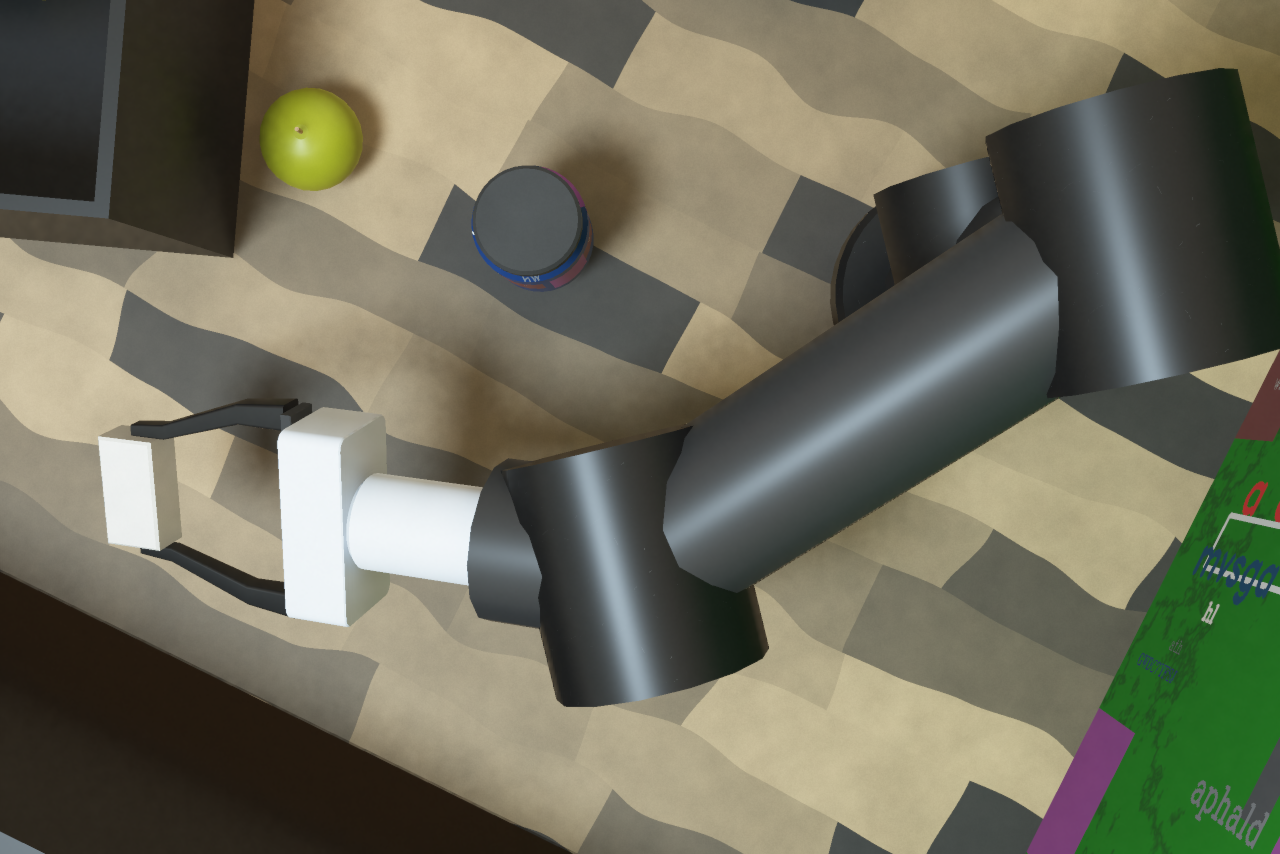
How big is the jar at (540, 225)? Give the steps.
Actual size ≈ 6.3 cm
Edge pixels: (476, 247), (586, 210)
Size in the image = √((586 - 476)² + (247 - 210)²) = 116 px
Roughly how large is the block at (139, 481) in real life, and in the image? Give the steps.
Actual size ≈ 6.2 cm
Edge pixels: (135, 436), (145, 548)
Size in the image = √((145 - 135)² + (548 - 436)²) = 112 px
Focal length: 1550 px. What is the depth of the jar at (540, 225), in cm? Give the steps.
Depth = focal length · actual size / size in the image = 1550 · 6.3 / 116 = 84.2 cm
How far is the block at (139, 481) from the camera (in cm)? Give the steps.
Depth = focal length · actual size / size in the image = 1550 · 6.2 / 112 = 85.8 cm
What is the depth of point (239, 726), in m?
1.038
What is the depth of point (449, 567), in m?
0.752
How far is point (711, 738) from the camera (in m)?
0.963
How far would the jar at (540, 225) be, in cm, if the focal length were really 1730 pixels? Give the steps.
Depth = focal length · actual size / size in the image = 1730 · 6.3 / 116 = 94.0 cm
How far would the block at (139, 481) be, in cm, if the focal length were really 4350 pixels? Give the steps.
Depth = focal length · actual size / size in the image = 4350 · 6.2 / 112 = 240.8 cm
